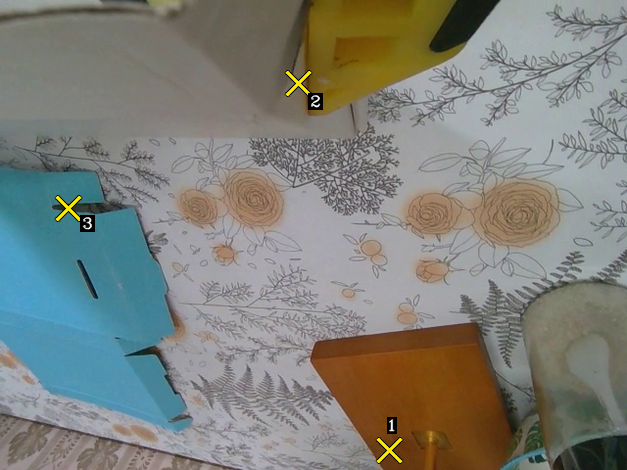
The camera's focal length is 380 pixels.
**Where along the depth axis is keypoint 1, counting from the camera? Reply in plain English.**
Maybe 327 mm.

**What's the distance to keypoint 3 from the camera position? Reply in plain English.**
That's 265 mm.

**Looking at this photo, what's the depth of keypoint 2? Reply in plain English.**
I'd say 75 mm.

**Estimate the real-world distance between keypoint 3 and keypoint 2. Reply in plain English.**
They're about 253 mm apart.

